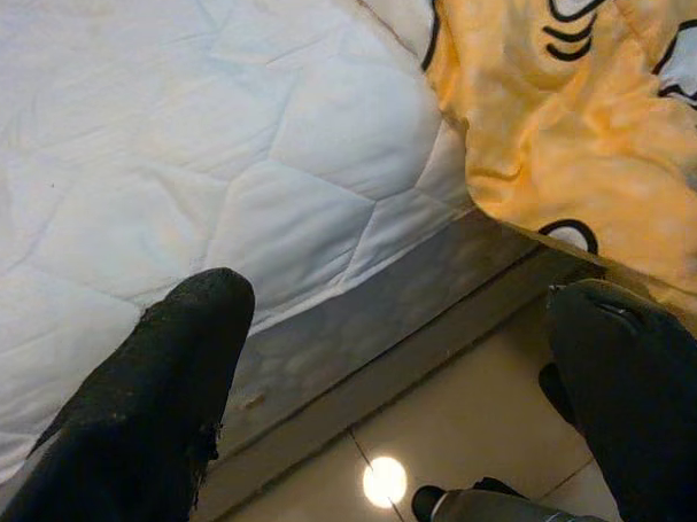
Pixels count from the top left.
The range from the camera to the spot at pixel (260, 376) is 43 cm.
Measured from the camera, the spot at pixel (650, 466) is 7 cm away.
The distance from the camera to the spot at pixel (323, 138) is 35 cm.
A string stretched from the spot at pixel (621, 153) to the spot at pixel (424, 247) would measure 17 cm.
The photo places the spot at pixel (260, 428) at a depth of 52 cm.
From the lens, the spot at pixel (295, 96) is about 36 cm away.
Of the spot at pixel (424, 247) and the spot at pixel (621, 153), the shallower in depth is the spot at pixel (621, 153).
